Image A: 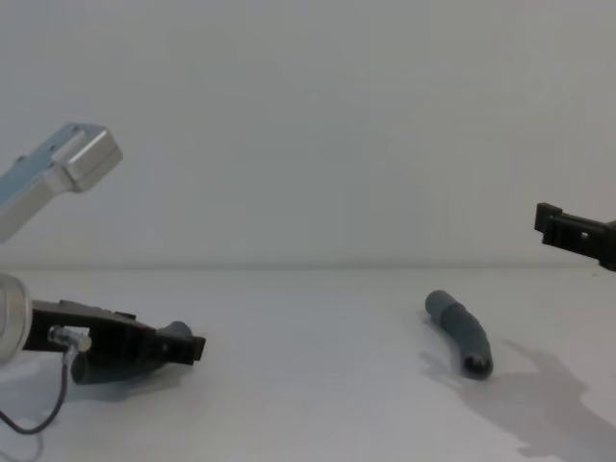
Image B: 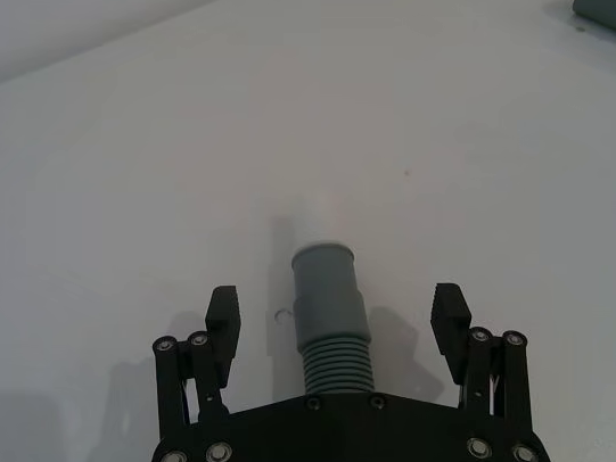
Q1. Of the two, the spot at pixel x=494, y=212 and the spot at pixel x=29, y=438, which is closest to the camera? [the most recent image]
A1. the spot at pixel x=29, y=438

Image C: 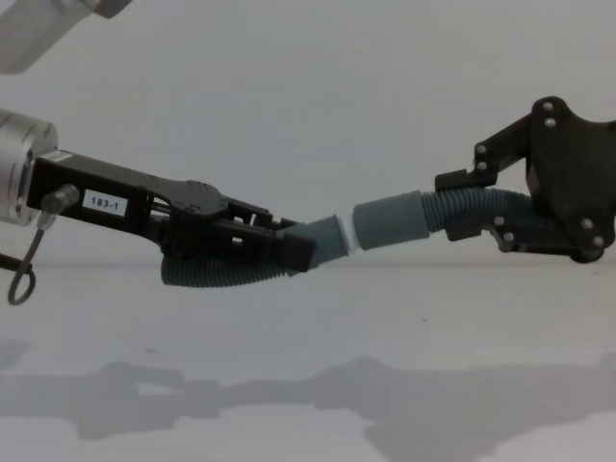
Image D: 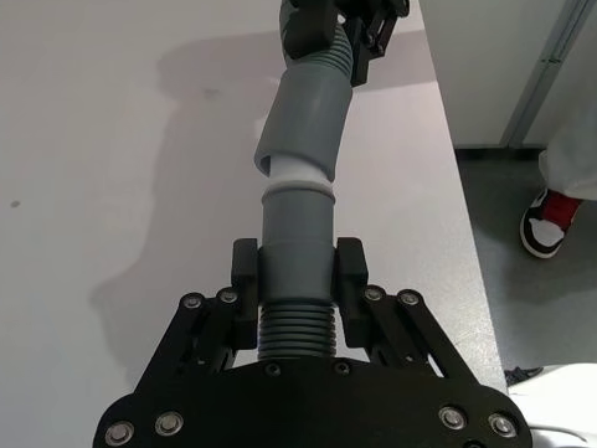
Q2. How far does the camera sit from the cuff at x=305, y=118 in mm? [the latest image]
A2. 191 mm

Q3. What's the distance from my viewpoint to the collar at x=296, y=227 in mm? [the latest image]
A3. 174 mm

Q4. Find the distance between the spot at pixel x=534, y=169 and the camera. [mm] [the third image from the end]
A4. 220 mm

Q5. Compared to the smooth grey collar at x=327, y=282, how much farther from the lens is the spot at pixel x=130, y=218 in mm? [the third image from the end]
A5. 64 mm

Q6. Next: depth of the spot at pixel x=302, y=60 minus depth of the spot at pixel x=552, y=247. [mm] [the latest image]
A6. -1046 mm

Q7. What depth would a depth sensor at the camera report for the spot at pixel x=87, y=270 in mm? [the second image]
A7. 216 mm

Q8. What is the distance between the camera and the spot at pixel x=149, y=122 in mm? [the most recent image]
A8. 397 mm

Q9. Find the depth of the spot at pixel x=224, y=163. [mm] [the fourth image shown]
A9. 376 mm

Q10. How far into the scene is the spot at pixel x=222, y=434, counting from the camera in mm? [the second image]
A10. 105 mm

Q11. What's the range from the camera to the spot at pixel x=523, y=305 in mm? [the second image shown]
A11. 182 mm

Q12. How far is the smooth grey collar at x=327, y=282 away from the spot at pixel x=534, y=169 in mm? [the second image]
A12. 128 mm

